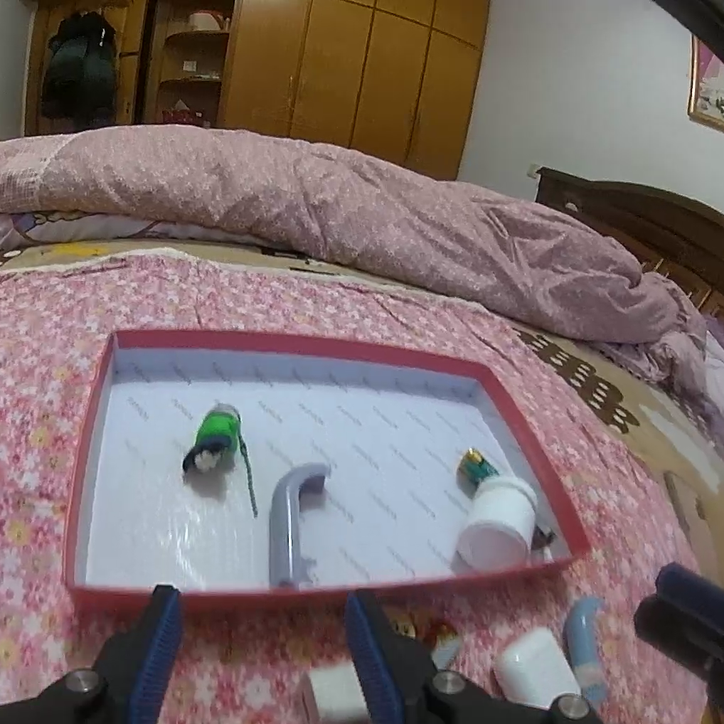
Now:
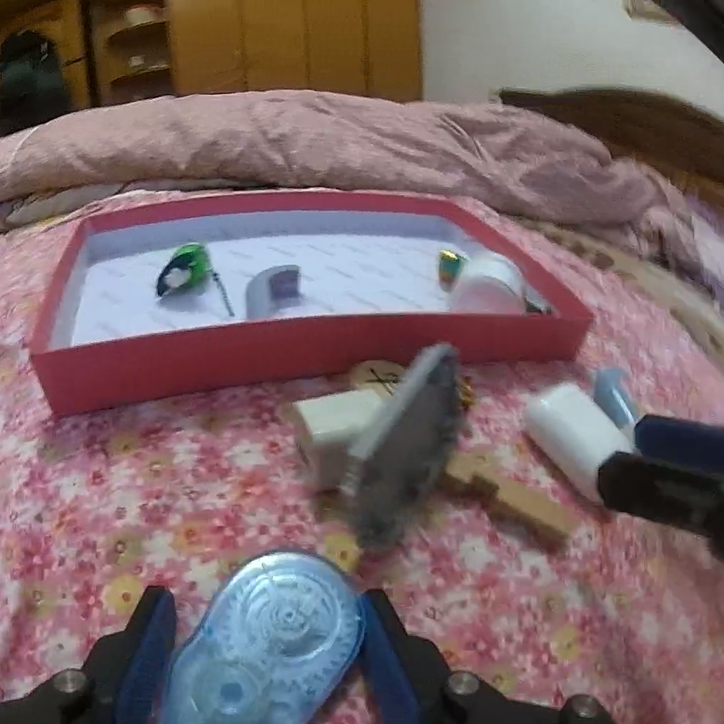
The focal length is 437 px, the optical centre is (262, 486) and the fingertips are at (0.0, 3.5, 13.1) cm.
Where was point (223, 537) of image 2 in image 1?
out of view
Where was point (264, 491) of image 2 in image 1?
out of view
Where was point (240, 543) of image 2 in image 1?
out of view
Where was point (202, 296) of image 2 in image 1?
[228, 475]
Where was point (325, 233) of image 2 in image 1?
[358, 386]
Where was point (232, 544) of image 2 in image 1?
out of view
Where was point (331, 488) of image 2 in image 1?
out of view
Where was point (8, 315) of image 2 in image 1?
[23, 440]
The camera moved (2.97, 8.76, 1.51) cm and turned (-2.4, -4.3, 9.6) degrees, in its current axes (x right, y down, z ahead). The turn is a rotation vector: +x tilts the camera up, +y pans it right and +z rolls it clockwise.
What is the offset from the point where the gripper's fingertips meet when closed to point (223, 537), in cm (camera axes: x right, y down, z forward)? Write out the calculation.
In image 1: out of view, so can't triangulate
Estimated depth ≈ 13.5 cm
Right of the camera = (x − centre x) × depth / focal length = (223 − 262) × 13.5 / 437 = -1.2 cm
Down from the camera = (y − centre y) × depth / focal length = (537 − 486) × 13.5 / 437 = 1.6 cm
Offset = (right, down, depth) − fingertips = (-1.2, 1.6, 13.5) − (0.0, 3.5, 13.1) = (-1.2, -1.9, 0.4) cm
Between the fingers? maybe
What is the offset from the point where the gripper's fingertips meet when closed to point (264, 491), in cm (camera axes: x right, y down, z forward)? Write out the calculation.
In image 1: out of view, so can't triangulate
Estimated depth ≈ 14.5 cm
Right of the camera = (x − centre x) × depth / focal length = (264 − 262) × 14.5 / 437 = 0.1 cm
Down from the camera = (y − centre y) × depth / focal length = (491 − 486) × 14.5 / 437 = 0.2 cm
Offset = (right, down, depth) − fingertips = (0.1, 0.2, 14.5) − (0.0, 3.5, 13.1) = (0.1, -3.3, 1.4) cm
Between the fingers? no
